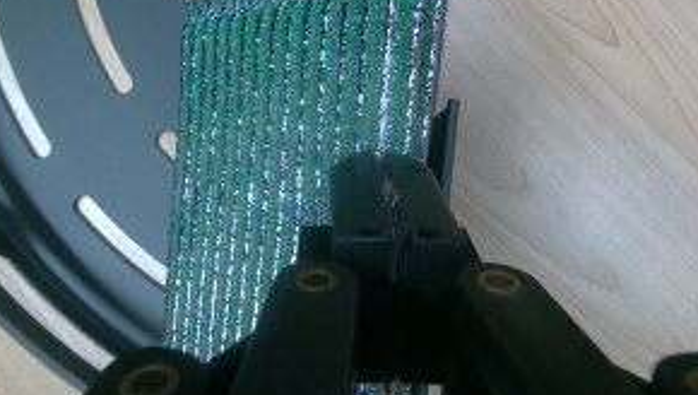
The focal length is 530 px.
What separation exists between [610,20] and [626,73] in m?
0.021

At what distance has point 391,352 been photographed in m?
0.082

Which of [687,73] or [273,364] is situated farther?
[687,73]

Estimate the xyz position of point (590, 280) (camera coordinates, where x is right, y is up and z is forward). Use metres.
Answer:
(0.091, -0.031, 0.202)

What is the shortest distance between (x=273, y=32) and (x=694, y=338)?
0.190m

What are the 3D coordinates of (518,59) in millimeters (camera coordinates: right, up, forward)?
(64, 53, 200)

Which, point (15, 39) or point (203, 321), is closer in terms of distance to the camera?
point (203, 321)

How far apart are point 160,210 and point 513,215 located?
13.4 centimetres

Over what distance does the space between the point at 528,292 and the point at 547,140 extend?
0.142m

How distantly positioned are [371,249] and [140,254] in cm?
14.4

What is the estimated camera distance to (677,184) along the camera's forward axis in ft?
0.662

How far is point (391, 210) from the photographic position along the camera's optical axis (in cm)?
9.0

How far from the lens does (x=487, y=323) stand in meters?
0.066

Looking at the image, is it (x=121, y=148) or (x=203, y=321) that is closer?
(x=203, y=321)

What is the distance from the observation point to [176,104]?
0.646ft

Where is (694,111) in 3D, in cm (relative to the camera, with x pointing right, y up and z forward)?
(13.0, 3.2, 20.2)

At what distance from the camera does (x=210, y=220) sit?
15.2 centimetres

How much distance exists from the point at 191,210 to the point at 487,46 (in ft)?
0.410

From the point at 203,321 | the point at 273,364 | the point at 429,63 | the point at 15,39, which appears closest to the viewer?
the point at 273,364

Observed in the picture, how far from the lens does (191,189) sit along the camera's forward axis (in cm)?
15.8

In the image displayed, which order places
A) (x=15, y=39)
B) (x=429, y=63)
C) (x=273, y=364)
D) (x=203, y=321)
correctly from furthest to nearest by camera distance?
(x=15, y=39), (x=203, y=321), (x=429, y=63), (x=273, y=364)

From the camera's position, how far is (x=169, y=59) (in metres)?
0.196

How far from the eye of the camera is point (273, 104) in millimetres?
132
